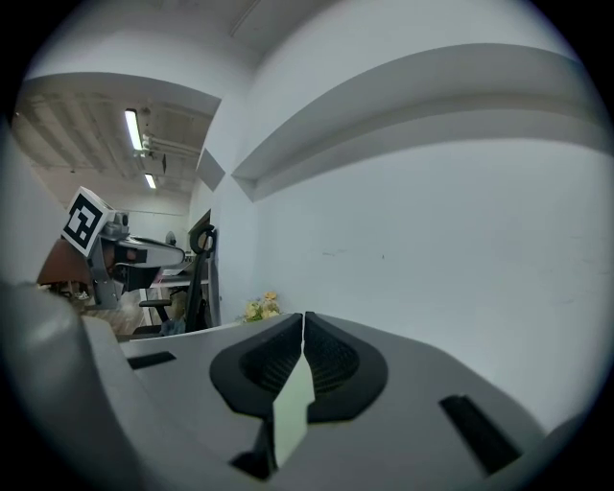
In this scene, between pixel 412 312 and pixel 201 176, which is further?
pixel 201 176

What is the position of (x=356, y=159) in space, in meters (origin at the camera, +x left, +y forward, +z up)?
(-0.152, 0.410, 0.258)

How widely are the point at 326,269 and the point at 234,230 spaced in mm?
613

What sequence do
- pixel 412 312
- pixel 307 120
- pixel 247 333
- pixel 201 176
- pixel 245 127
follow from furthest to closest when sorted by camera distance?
1. pixel 201 176
2. pixel 245 127
3. pixel 307 120
4. pixel 412 312
5. pixel 247 333

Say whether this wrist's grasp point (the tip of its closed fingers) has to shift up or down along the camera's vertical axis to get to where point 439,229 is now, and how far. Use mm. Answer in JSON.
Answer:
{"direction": "up", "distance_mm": 80}

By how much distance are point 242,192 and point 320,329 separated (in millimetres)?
926

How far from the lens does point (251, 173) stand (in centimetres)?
77.1

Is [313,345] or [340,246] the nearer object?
[313,345]

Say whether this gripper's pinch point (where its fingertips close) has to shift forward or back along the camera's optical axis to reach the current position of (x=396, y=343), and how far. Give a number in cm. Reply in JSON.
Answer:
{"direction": "back", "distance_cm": 4.7}

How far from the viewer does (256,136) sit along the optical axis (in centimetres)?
55.4

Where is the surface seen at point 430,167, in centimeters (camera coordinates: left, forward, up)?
(-29.8, 27.0, 18.2)

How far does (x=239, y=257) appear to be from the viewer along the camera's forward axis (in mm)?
813

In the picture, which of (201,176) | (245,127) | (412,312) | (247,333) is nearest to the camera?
(247,333)

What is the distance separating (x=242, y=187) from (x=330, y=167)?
23.77 inches

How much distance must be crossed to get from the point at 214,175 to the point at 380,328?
1177 millimetres

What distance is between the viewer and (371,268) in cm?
36.8

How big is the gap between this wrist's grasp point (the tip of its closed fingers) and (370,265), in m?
0.318

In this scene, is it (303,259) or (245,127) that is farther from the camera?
(245,127)

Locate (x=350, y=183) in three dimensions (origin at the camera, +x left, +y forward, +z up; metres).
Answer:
(-0.132, 0.424, 0.180)

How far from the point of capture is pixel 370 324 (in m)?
0.352

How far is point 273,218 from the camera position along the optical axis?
2.276 ft

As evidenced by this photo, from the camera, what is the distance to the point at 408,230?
31.1 cm

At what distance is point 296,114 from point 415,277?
0.578 meters

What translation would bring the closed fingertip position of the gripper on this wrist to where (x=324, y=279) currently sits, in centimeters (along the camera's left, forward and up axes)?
(-6.2, 36.4, -7.3)

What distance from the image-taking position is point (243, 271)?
0.827 metres

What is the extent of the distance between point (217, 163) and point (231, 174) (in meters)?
0.113

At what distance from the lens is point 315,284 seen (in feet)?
1.631
